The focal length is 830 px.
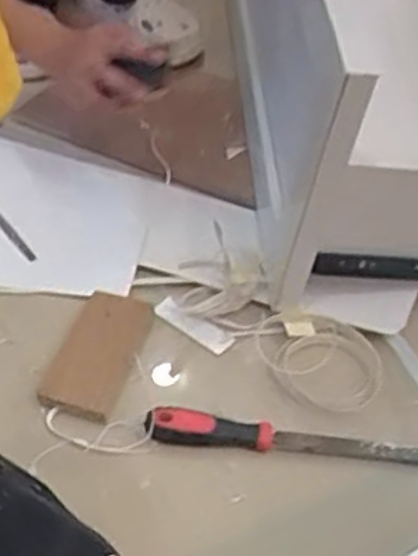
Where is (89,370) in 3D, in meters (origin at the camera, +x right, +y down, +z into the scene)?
(-0.110, 0.085, 0.748)

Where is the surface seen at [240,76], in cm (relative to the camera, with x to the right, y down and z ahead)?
(3.6, -24.7, 106.9)

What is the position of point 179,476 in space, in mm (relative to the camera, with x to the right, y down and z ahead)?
(-24, 168, 688)

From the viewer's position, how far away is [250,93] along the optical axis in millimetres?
1020

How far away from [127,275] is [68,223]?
110 mm

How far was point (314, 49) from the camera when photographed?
0.740m

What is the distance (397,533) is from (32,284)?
430 mm

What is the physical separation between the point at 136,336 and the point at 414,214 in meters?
0.270

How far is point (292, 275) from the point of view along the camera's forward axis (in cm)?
77.5

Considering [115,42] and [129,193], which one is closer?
[115,42]

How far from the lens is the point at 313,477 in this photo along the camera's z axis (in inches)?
27.11

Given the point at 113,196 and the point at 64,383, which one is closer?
the point at 64,383

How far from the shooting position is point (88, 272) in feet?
2.788

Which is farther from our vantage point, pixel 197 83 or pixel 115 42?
pixel 197 83

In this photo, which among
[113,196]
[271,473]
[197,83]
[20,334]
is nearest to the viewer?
[271,473]

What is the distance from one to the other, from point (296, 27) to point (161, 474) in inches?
17.17

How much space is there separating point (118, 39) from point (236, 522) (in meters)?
0.495

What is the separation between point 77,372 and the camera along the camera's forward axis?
74.9cm

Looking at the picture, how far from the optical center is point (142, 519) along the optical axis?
2.165 ft

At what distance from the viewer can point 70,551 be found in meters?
0.427

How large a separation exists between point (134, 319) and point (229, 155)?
298mm

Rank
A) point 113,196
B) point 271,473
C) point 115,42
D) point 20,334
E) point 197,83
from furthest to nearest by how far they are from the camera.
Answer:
point 197,83, point 113,196, point 115,42, point 20,334, point 271,473

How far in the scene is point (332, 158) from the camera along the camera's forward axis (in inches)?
27.17
